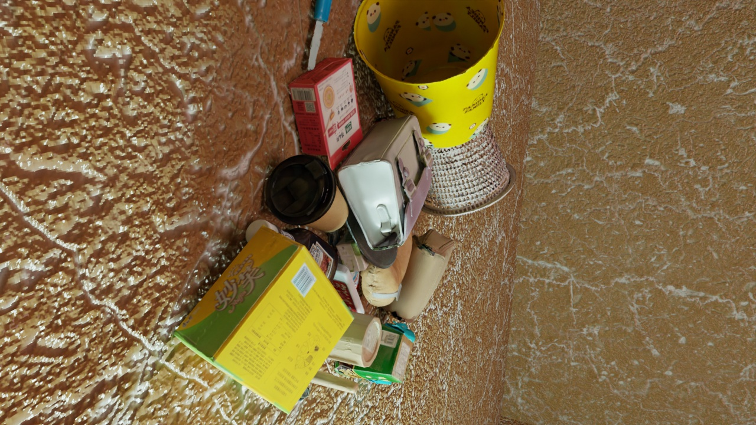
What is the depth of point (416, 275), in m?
1.097
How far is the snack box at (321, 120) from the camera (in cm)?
77.1
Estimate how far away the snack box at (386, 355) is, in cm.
100.6
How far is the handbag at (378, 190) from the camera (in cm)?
84.8
